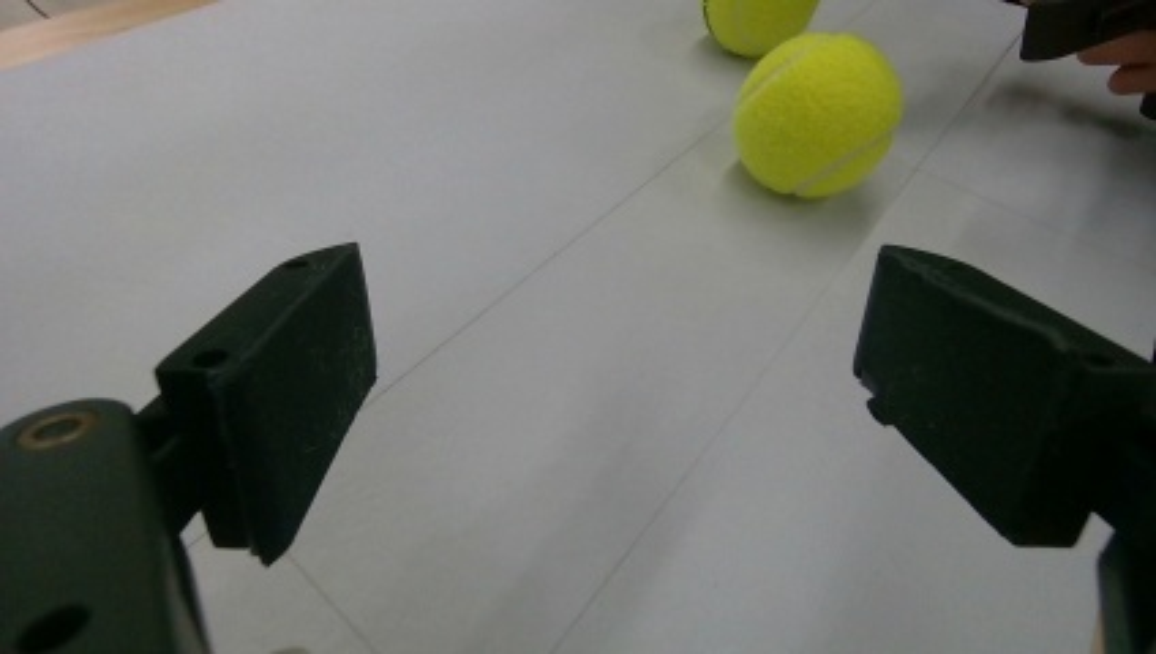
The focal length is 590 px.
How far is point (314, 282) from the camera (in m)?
0.083
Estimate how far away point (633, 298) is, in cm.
22.3
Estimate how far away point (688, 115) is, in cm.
31.1
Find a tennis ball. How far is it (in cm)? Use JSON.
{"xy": [822, 96], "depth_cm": 22.4}
